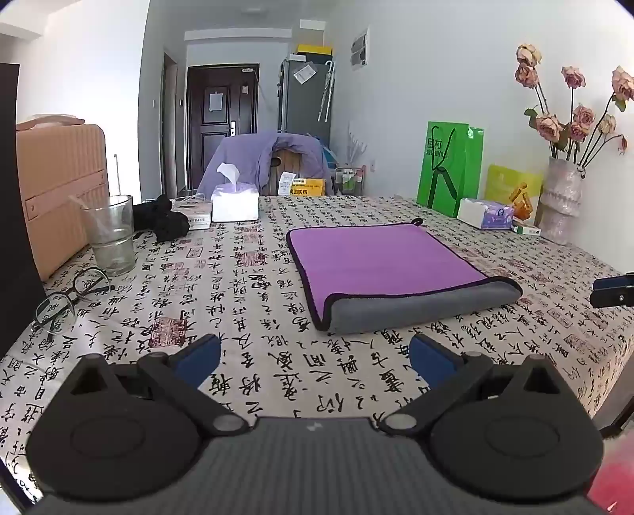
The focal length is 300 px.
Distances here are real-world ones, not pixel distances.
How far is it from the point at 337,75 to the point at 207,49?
2.652m

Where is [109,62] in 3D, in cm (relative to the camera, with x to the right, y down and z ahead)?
(-197.5, -192.8, 180.7)

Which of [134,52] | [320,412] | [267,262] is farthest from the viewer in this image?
[134,52]

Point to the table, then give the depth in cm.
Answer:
[246,301], 34.1 cm

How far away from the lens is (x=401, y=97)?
5.331ft

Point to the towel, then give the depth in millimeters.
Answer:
(380, 262), 452 millimeters

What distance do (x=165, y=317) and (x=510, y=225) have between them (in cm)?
84.1

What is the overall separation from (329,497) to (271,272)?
37.8 centimetres

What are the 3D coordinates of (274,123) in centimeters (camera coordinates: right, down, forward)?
(-68.5, -233.0, 451.4)

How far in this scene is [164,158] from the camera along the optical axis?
3.569m

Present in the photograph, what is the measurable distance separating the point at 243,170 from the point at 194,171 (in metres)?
3.856

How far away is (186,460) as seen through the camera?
0.044 m

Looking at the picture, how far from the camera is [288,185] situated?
1.064 m

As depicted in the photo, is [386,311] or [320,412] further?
[386,311]

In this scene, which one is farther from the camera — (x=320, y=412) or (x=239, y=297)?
(x=239, y=297)

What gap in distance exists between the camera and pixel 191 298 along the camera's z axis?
338mm

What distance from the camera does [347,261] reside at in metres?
0.446

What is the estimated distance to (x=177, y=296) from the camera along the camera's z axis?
0.339 meters

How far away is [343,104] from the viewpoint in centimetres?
265.9
